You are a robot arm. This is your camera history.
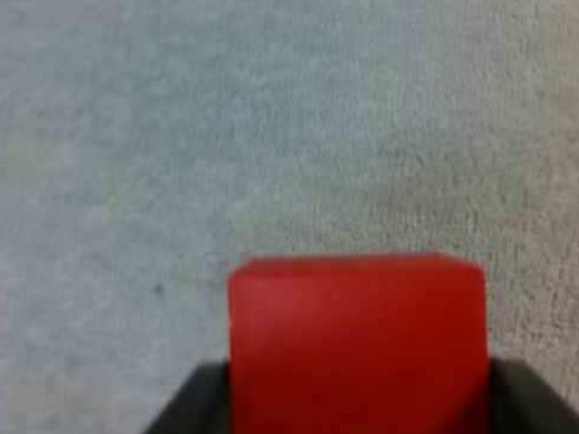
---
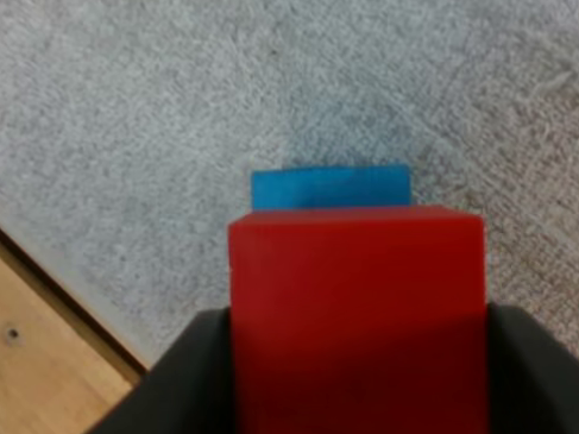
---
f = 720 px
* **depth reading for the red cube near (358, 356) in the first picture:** 0.109 metres
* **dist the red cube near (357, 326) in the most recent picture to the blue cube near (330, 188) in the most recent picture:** 0.071 metres
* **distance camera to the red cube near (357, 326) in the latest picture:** 0.115 metres
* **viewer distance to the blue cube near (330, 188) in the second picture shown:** 0.182 metres
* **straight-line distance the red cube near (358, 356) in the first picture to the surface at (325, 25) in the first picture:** 0.164 metres
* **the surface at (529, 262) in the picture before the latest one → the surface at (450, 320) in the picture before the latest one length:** 0.149 metres
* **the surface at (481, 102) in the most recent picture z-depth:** 0.205 metres
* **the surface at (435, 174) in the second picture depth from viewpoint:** 0.209 metres
